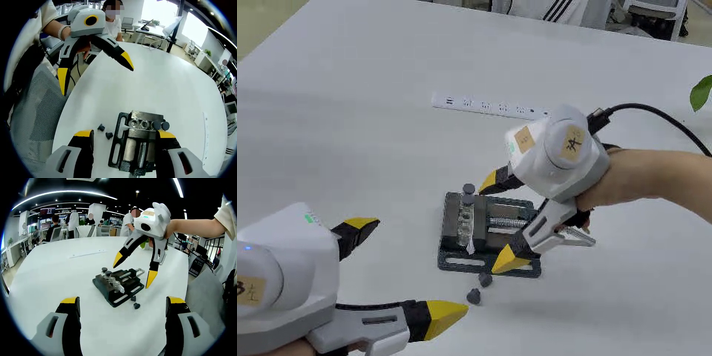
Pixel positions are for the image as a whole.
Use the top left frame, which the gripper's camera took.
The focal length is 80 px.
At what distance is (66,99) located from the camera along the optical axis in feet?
0.77

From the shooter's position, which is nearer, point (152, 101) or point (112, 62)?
point (152, 101)

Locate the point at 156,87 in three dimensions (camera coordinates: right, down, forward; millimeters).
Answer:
(125, -23, 267)

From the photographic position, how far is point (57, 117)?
7.69 inches

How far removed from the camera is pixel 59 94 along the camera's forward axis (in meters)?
0.21

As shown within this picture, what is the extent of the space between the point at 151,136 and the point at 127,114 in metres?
0.09

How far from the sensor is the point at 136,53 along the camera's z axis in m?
0.39

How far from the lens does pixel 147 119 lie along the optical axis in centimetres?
15.9

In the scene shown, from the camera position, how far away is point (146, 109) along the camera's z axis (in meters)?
0.22

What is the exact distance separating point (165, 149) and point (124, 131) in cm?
11.4

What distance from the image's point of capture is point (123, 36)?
9.362 ft

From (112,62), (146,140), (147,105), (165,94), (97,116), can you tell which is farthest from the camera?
(112,62)

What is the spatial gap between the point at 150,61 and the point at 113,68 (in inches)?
7.47

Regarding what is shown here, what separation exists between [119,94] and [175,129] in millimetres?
211

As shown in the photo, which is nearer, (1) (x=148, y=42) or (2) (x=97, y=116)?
(2) (x=97, y=116)

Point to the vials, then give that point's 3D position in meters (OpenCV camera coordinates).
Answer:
(138, 123), at (0.031, 0.060, 0.148)

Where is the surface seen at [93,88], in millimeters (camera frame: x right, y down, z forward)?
(-95, -16, 247)

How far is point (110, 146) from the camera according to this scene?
158 mm
